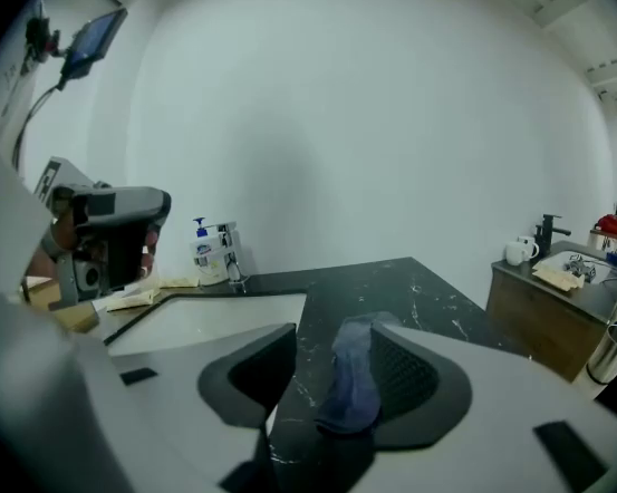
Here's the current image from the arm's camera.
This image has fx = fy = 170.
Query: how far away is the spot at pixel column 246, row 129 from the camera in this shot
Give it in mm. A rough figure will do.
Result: Looks like 452mm.
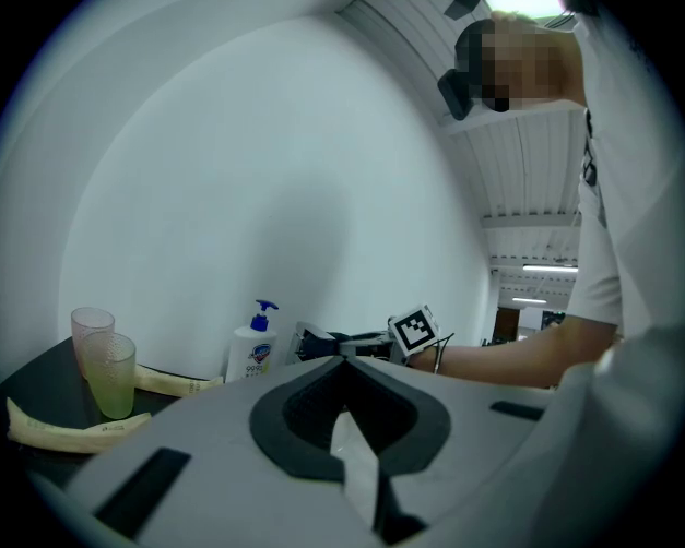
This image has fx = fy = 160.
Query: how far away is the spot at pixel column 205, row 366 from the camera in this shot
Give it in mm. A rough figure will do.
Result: Looks like 264mm.
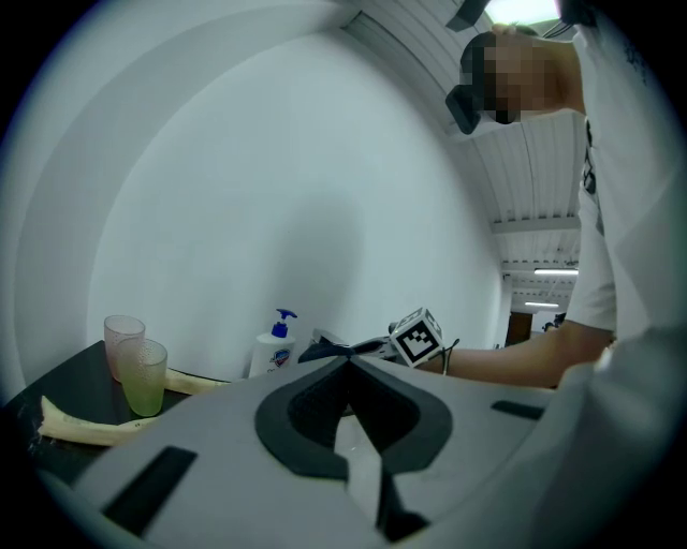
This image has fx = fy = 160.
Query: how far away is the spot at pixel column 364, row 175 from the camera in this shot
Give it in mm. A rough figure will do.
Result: Looks like 522mm.
